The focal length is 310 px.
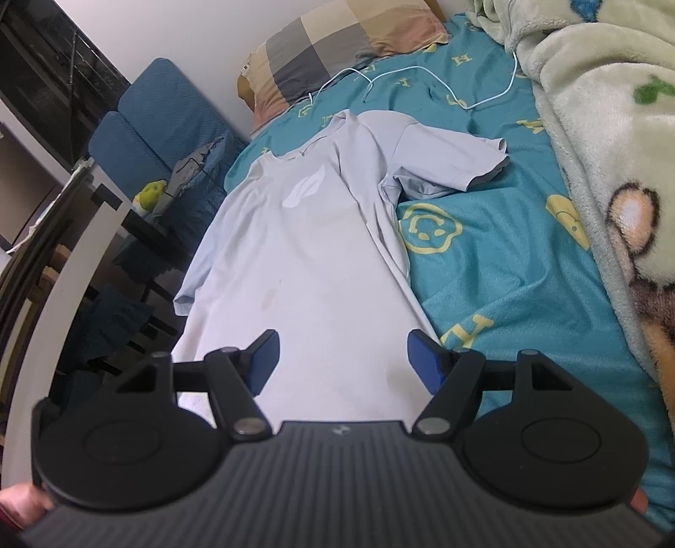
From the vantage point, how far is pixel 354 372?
266 millimetres

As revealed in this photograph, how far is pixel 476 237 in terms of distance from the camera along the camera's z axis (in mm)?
300

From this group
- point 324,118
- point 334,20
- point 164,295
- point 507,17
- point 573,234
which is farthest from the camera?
point 164,295

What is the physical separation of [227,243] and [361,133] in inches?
12.02

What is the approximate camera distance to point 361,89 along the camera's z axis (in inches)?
27.55

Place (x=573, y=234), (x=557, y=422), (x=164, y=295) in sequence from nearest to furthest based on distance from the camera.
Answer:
(x=557, y=422)
(x=573, y=234)
(x=164, y=295)

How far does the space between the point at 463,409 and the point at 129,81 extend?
5.711ft

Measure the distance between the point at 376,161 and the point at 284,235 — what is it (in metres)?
0.174

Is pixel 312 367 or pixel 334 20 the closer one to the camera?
pixel 312 367

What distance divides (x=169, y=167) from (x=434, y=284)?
149.4 cm

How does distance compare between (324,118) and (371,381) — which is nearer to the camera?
(371,381)

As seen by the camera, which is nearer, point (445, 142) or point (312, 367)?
point (312, 367)

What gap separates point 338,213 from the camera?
1.353 feet

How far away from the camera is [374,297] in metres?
0.299

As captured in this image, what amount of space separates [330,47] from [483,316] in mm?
968

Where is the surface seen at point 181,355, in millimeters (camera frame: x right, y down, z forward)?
(-235, 138, 400)

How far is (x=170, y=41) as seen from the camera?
975 mm

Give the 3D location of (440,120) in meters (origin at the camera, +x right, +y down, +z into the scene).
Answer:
(0.164, -0.237, 0.472)

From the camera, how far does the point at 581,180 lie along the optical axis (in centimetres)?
20.6

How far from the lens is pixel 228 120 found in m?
1.325

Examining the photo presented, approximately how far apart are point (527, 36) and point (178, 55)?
54.39 inches

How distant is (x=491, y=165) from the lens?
0.326 meters

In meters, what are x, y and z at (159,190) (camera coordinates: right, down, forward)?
(-0.793, -0.309, 1.168)
